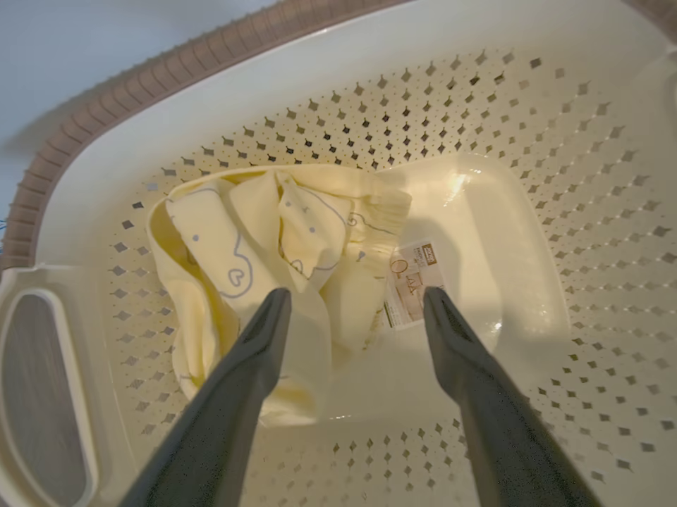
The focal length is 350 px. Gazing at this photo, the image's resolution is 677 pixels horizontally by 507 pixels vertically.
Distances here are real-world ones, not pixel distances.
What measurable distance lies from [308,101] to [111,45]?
0.09 meters

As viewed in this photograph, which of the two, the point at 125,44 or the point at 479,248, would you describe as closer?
the point at 125,44

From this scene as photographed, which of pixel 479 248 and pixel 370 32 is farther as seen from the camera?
pixel 479 248

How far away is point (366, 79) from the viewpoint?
6.92 inches

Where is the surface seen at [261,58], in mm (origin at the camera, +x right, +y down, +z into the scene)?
(-35, -88, 154)

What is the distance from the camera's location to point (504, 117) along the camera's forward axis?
17.8 cm

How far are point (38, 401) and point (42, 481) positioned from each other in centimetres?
4.0

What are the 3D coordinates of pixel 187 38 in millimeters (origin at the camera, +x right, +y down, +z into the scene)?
(-65, -93, 146)

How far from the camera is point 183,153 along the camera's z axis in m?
0.20

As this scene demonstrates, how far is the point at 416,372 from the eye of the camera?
252 mm

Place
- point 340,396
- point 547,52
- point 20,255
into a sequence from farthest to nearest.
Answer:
point 340,396
point 20,255
point 547,52

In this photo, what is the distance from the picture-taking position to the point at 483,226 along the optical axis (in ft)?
0.78

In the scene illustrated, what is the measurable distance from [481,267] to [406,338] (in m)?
0.08

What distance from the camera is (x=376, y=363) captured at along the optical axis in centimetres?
26.2

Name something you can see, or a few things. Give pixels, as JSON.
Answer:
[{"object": "basket", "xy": [544, 141]}]

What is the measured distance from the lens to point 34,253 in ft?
0.63

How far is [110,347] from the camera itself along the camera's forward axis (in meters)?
0.22

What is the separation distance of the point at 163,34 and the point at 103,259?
0.14 metres
